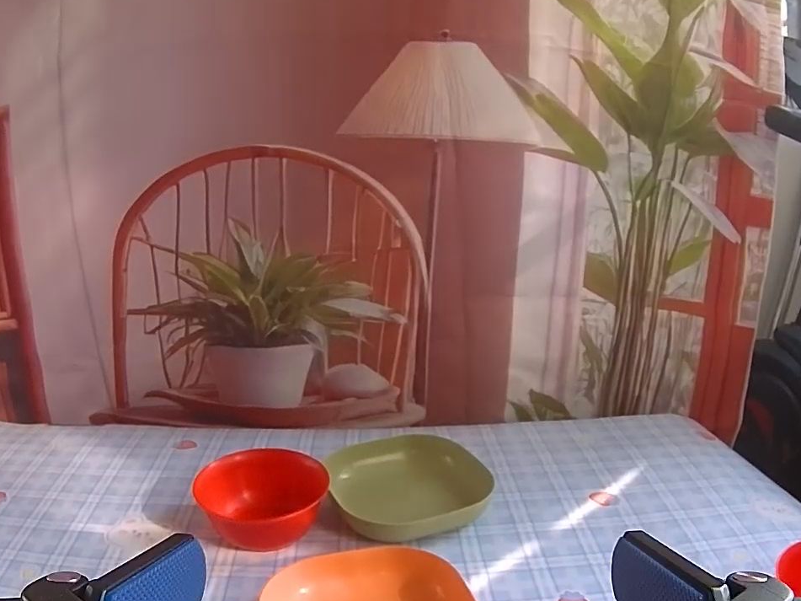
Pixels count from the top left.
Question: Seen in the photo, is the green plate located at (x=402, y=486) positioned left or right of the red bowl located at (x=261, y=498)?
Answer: right

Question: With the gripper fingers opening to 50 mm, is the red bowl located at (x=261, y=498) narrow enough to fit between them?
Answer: No.

